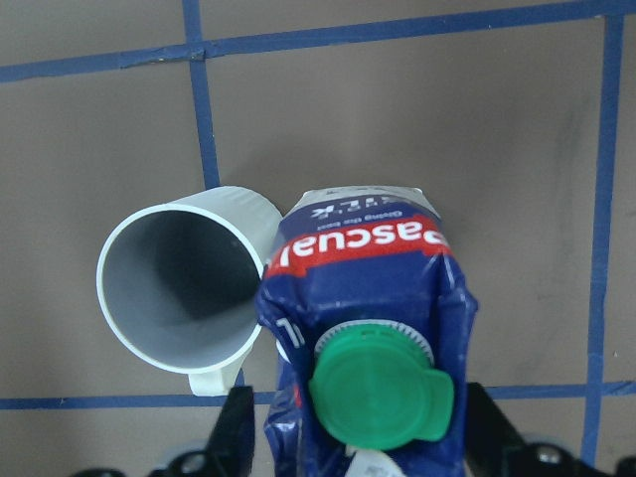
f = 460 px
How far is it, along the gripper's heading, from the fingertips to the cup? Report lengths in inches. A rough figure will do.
6 inches.
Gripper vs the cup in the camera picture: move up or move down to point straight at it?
Up.
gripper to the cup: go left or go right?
Left.
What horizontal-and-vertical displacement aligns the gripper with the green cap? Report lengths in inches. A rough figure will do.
0 inches to the right and 1 inch up.
